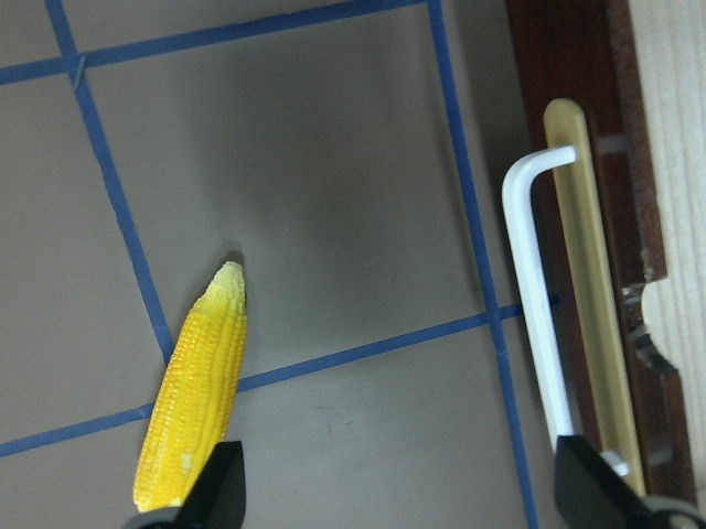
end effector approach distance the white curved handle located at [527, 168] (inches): 4.5
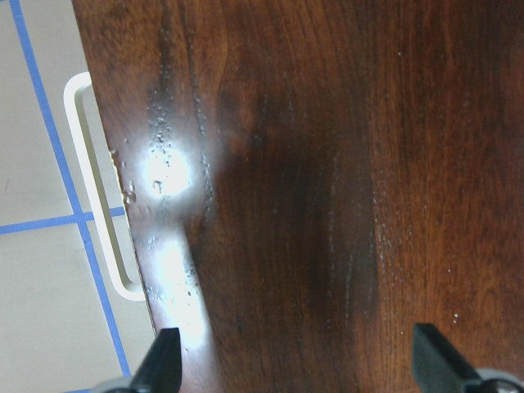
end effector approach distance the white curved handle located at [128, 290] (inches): 4.9
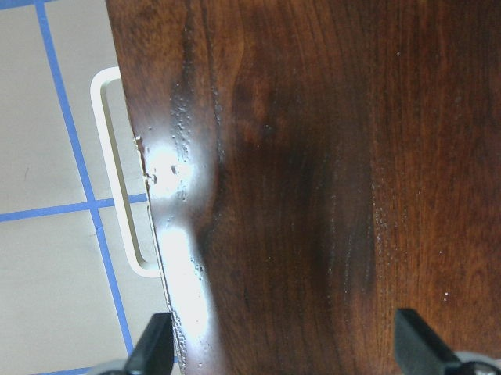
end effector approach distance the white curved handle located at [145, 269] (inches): 5.4
